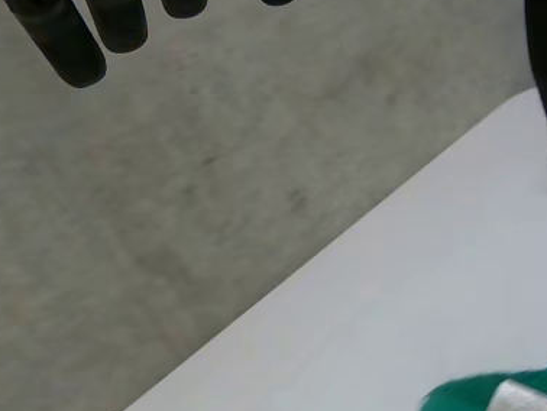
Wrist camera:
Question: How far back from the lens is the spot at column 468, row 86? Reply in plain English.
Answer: Estimated at 0.85 m.

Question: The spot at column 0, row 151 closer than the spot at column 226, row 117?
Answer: Yes.

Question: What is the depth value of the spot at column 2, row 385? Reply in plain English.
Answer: I'd estimate 0.54 m.

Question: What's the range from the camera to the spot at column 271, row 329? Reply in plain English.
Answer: It's roughly 0.59 m from the lens.

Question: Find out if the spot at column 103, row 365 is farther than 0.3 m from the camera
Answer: Yes.

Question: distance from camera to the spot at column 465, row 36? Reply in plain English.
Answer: It's 0.84 m away.

